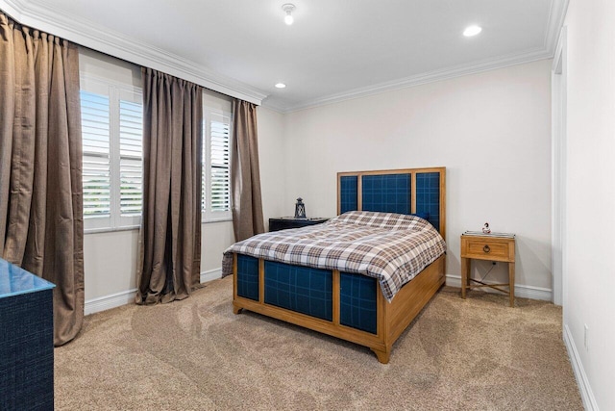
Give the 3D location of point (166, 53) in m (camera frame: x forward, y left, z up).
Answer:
(3.24, 1.46, 1.57)

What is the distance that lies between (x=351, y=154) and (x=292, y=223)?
131 cm

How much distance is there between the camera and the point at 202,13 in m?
2.56

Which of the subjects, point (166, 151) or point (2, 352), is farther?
point (166, 151)

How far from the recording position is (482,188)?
140 inches

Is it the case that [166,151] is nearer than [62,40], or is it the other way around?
[62,40]

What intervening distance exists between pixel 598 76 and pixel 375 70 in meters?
2.50

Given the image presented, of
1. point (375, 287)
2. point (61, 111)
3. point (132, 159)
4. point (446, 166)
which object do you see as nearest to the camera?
point (375, 287)

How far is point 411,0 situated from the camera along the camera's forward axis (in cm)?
241

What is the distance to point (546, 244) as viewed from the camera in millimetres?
3248

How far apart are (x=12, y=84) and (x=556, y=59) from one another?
4530mm

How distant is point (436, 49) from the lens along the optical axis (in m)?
3.21

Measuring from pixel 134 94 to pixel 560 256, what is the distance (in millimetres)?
4549

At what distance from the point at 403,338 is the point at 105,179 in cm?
303

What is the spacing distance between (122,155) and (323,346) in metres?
2.64

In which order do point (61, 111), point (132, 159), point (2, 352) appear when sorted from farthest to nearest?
point (132, 159)
point (61, 111)
point (2, 352)

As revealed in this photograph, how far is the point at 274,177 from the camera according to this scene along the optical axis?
16.7 ft

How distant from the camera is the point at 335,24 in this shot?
2.74 m

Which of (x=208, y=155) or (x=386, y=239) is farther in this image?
(x=208, y=155)

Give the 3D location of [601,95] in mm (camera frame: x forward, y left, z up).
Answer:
(1459, -1368, 511)

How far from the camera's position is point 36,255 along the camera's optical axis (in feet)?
8.00

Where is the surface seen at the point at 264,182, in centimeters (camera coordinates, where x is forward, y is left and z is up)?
(491, 67, 36)

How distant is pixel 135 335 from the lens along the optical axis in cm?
249
